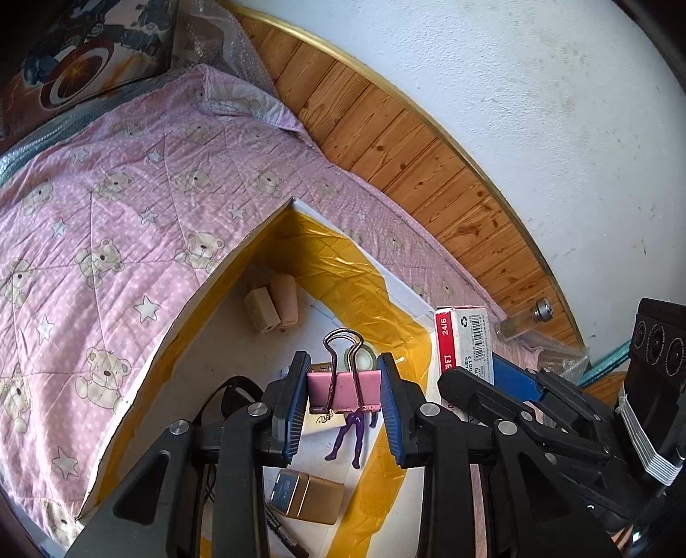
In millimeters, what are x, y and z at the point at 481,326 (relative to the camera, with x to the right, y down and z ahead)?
(82, 21, 139)

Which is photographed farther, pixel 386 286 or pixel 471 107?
pixel 471 107

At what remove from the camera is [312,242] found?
0.264 m

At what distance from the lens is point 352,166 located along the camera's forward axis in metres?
0.573

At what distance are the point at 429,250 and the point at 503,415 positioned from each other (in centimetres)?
58.0

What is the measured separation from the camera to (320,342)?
324 millimetres

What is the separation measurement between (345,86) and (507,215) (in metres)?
0.481

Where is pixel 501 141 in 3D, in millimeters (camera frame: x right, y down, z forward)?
(346, -326, 430)

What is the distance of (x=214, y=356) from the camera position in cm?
23.8

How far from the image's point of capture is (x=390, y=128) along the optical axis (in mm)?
486

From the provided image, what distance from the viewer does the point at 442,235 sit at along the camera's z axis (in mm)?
639

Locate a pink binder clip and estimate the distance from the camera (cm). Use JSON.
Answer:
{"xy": [344, 389], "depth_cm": 11.4}

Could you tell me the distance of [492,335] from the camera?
652 millimetres

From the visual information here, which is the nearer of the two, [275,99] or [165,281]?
[165,281]

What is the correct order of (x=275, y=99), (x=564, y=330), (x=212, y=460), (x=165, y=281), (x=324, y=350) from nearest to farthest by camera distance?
1. (x=212, y=460)
2. (x=165, y=281)
3. (x=324, y=350)
4. (x=275, y=99)
5. (x=564, y=330)

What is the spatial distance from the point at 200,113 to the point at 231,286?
1.243ft

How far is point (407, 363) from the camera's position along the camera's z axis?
317 mm

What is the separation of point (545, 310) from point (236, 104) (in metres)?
0.918
